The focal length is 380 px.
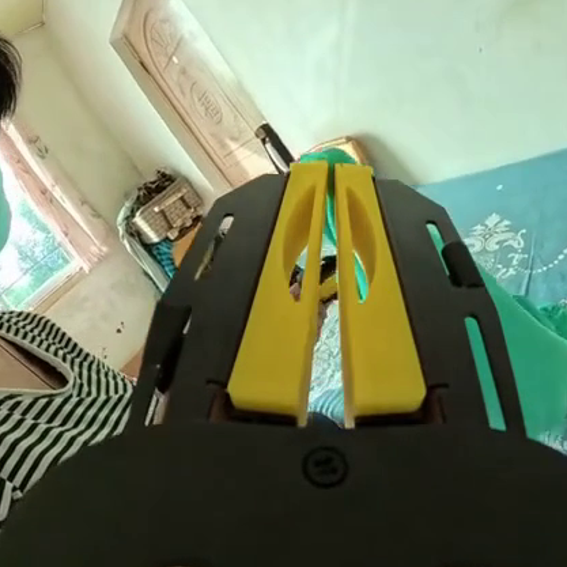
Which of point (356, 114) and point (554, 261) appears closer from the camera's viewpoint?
point (554, 261)

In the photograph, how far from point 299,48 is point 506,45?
1.076 meters

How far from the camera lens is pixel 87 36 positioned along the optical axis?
10.198ft

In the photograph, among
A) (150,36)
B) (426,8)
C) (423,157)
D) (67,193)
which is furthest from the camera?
(67,193)

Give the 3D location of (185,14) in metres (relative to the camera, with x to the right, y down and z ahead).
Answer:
(-0.757, -1.825, 2.172)

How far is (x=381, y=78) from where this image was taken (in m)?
1.560

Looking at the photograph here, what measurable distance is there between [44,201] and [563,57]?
15.905 feet

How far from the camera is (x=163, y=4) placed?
87.92 inches

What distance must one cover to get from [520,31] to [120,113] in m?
4.052

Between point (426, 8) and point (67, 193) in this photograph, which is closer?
point (426, 8)

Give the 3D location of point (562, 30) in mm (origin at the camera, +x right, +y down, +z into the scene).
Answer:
(997, -835, 893)

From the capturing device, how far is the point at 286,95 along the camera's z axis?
204.9cm

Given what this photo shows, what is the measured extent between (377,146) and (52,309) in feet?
13.297

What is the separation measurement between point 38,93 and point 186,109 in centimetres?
239.6

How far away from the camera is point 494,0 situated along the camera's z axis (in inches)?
38.21

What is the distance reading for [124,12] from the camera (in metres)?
2.530

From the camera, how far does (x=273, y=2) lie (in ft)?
5.185

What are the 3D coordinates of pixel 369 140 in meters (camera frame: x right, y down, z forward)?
(0.460, -0.758, 1.903)

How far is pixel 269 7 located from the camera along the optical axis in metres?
1.620

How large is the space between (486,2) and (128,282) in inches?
178.82

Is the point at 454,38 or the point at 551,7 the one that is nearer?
the point at 551,7

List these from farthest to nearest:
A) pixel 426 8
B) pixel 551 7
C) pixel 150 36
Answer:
pixel 150 36 > pixel 426 8 > pixel 551 7

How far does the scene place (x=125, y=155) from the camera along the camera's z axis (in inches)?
174.65
